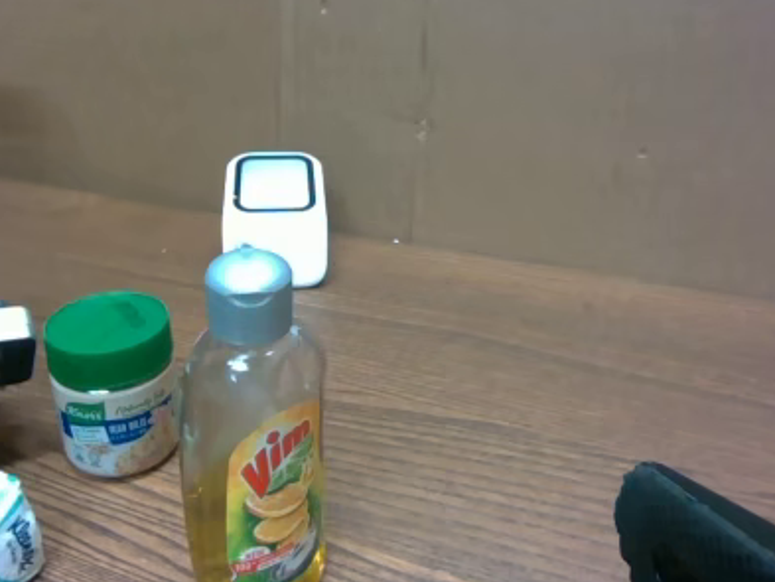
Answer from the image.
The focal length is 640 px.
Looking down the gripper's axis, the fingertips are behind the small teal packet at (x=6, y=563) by 5 inches.
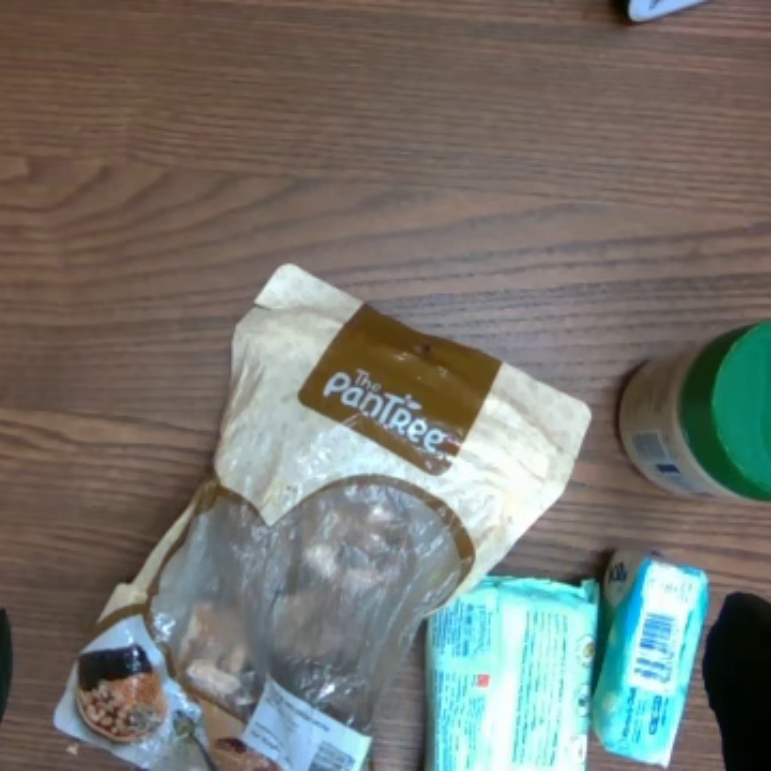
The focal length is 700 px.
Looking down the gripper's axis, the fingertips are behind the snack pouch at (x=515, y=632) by 6 inches.
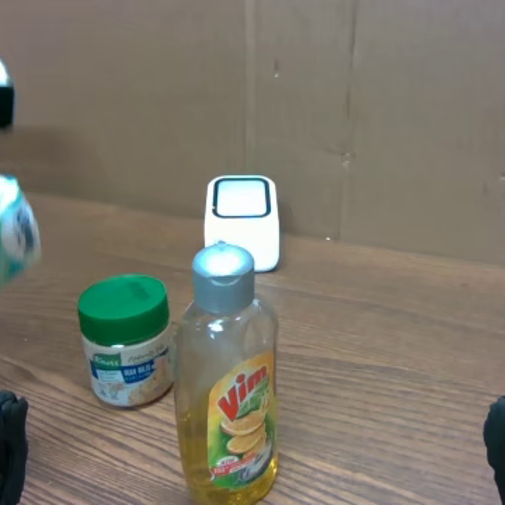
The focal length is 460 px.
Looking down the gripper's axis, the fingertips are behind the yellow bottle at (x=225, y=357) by 4 inches.
